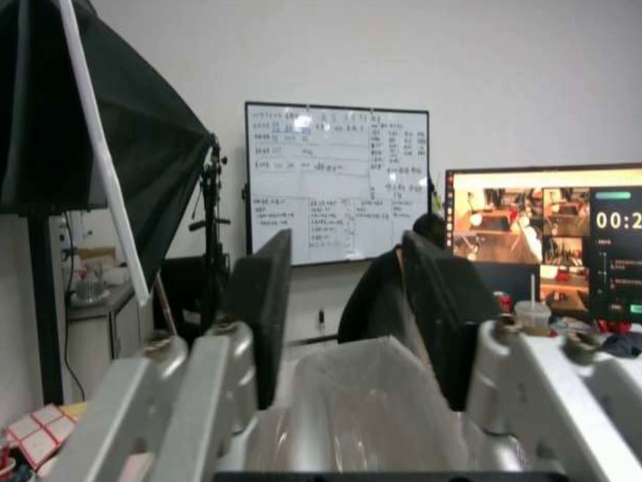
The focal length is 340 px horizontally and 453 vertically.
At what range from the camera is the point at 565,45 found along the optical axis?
2.930 metres

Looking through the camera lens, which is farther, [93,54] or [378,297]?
[378,297]

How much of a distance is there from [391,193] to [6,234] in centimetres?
225.2

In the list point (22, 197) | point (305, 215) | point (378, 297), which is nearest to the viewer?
point (22, 197)

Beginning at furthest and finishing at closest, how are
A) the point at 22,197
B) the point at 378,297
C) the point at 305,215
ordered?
the point at 305,215
the point at 378,297
the point at 22,197

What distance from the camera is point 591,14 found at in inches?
116.88

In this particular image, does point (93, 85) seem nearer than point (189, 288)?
Yes

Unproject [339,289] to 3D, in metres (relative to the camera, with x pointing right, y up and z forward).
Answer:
(0.155, -0.302, 2.791)

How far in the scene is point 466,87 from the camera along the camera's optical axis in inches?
109.16

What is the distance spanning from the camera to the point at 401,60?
2645mm

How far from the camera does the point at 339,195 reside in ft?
8.260

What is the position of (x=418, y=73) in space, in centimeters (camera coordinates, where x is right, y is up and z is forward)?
(78.6, 100.7, 268.2)

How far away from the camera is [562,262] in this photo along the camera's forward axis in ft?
3.434

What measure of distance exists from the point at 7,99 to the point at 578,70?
151.63 inches

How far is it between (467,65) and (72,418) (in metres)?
3.032

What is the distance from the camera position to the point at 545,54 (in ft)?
9.500

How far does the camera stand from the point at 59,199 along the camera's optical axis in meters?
0.996

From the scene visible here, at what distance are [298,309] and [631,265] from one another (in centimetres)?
209.6

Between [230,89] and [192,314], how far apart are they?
1236mm

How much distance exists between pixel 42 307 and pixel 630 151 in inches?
172.93

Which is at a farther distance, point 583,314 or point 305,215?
point 305,215

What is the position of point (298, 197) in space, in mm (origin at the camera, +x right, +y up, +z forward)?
(-164, 238, 2426)

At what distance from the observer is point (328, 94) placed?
2540 mm
